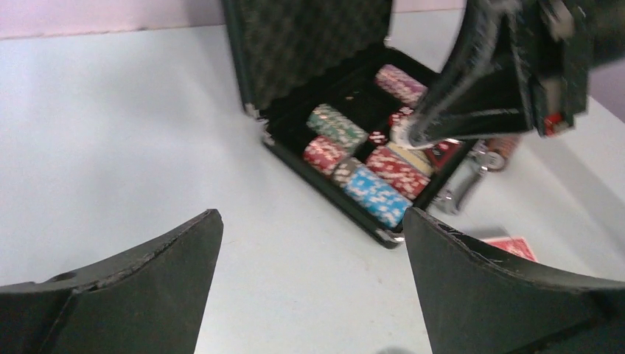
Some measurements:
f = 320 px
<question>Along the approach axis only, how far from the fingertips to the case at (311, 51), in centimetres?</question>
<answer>Estimated 30.1cm.</answer>
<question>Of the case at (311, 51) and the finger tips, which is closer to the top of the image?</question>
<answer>The case at (311, 51) is nearer the top of the image than the finger tips.</answer>
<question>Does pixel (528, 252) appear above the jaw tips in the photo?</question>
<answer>No.</answer>
